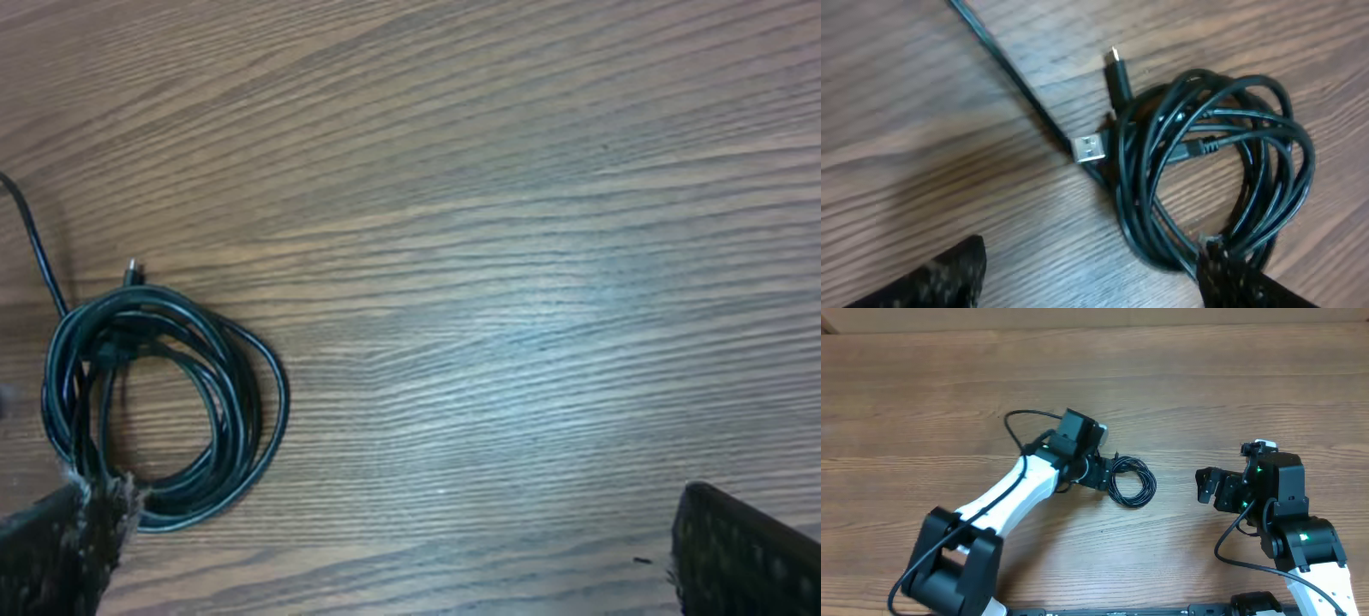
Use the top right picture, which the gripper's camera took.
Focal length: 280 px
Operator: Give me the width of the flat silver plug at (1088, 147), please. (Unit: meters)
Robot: 0.014 meters
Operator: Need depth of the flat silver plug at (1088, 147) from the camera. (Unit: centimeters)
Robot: 13.2 centimeters
